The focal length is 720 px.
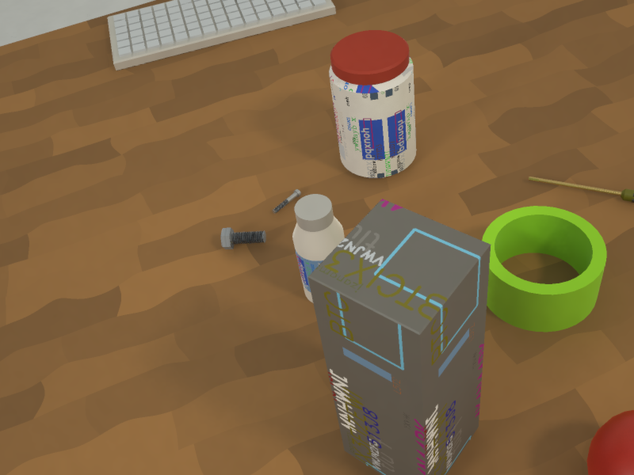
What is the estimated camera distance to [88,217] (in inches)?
29.52

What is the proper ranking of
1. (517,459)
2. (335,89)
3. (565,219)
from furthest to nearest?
(335,89)
(565,219)
(517,459)

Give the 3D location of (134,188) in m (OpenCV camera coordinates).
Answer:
(-0.196, -0.053, 0.773)

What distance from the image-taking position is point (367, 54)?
0.660 m

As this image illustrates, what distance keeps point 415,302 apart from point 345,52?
36.3 centimetres

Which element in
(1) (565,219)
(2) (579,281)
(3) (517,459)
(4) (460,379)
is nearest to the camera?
(4) (460,379)

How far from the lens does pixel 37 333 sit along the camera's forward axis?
64.9 centimetres

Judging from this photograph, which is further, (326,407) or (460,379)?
(326,407)

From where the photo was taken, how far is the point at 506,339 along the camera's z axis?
58.2 centimetres

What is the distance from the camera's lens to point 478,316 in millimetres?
422

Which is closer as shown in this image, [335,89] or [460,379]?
[460,379]

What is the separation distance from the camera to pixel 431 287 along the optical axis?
0.372 meters

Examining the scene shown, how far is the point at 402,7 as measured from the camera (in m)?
0.960

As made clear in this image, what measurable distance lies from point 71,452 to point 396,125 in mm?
402

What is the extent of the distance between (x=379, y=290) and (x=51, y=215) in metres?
0.497

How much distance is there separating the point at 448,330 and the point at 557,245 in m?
0.275

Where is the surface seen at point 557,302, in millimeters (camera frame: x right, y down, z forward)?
(185, 50, 554)

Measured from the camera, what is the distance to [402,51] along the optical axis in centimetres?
65.5

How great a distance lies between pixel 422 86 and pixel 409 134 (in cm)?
15.0

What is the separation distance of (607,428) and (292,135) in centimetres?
46.6

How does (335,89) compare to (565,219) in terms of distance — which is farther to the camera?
(335,89)

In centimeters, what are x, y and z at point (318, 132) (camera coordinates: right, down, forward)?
(0.1, -11.6, 79.8)

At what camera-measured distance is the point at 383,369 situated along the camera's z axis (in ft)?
1.325
